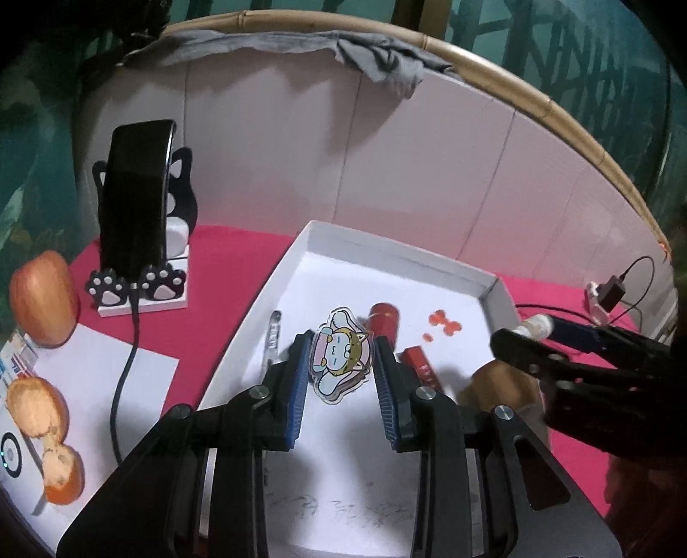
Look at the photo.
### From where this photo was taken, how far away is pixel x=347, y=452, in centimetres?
Maybe 15.4 centimetres.

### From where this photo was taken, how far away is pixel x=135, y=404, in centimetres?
Maybe 13.8 centimetres.

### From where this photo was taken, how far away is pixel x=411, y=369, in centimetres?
Maybe 9.4 centimetres.

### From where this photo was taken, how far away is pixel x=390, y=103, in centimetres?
Maybe 23.4 centimetres.

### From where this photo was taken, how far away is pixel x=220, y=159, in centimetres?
Maybe 26.3 centimetres.

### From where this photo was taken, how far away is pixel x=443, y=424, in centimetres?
Maybe 6.2 centimetres.

